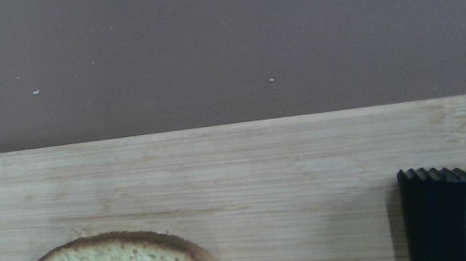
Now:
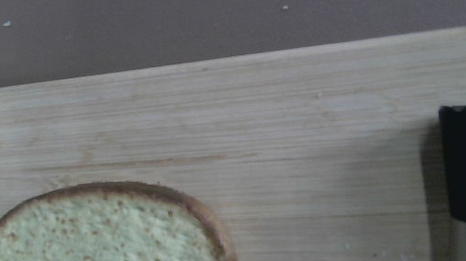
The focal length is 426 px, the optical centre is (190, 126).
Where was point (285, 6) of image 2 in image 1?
[272, 79]
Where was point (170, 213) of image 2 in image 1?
[177, 260]
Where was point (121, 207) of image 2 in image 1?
[135, 254]
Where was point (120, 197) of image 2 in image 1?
[134, 246]
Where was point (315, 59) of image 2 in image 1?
[296, 127]
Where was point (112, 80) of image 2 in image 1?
[127, 144]
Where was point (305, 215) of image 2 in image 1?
[291, 259]
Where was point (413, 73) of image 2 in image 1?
[378, 140]
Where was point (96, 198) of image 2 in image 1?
[114, 247]
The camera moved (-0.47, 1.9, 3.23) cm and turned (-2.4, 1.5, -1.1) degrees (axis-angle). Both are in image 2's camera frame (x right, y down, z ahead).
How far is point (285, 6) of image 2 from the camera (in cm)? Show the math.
In image 1: (272, 79)
Lens distortion: small
Corrected for the turn = (272, 79) rotated by (2.4, -1.5, 1.1) degrees = (262, 63)
Shift in y = 63 - 6 = 57 px
Pixels from centre = 63 - 126 = -63 px
Depth = (focal length * move down - pixels from centre * move ahead) / shift = (426 * 1.9 - (-63) * 3.23) / 57 = (809.4 - (-203.49)) / 57 = 1012.89 / 57 = 17.8 cm
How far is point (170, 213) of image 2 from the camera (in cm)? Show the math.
In image 1: (177, 260)
Lens distortion: small
Corrected for the turn = (177, 260) rotated by (2.4, -1.5, 1.1) degrees = (164, 240)
Shift in y = 240 - 213 = 27 px
Pixels from centre = 240 - 126 = 114 px
Depth = (focal length * move down - pixels from centre * move ahead) / shift = (426 * 1.9 - 114 * 3.23) / 27 = (809.4 - 368.22) / 27 = 441.18 / 27 = 16.3 cm
